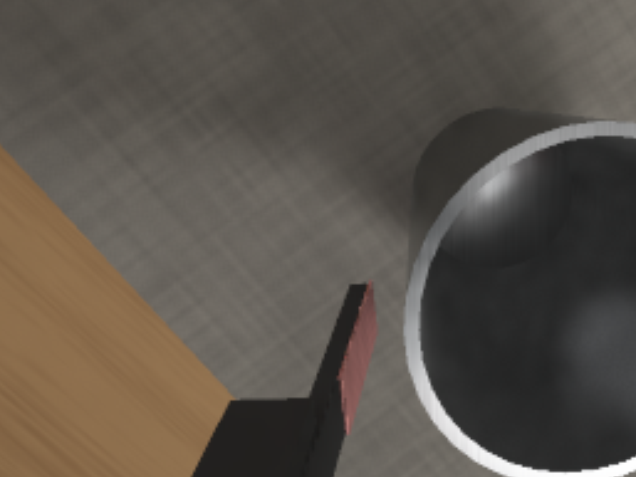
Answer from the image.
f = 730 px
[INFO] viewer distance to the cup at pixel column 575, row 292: 21.1cm
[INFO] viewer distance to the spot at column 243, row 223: 23.8cm
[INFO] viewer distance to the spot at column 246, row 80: 22.3cm
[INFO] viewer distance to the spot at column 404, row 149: 23.0cm
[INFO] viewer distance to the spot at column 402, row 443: 26.3cm
